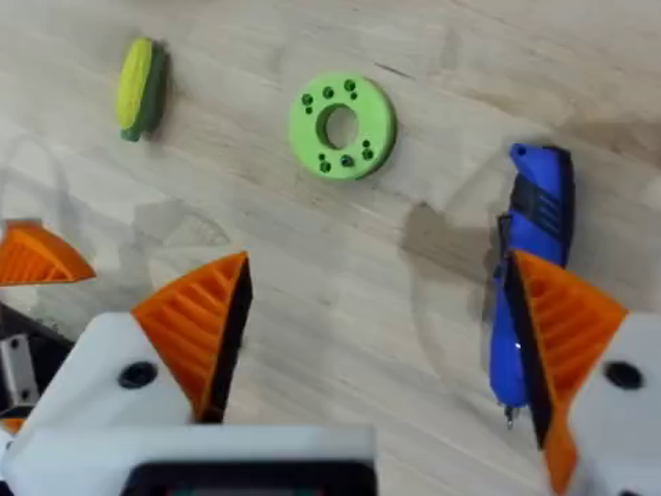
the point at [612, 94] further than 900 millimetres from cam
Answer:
no
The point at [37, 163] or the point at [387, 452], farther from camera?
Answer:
the point at [37, 163]
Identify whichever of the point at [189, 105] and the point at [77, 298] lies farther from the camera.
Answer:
the point at [77, 298]
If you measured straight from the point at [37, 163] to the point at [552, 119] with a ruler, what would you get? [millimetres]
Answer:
503 millimetres
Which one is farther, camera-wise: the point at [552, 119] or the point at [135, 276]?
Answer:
the point at [135, 276]
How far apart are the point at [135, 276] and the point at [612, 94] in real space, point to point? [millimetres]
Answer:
463 millimetres
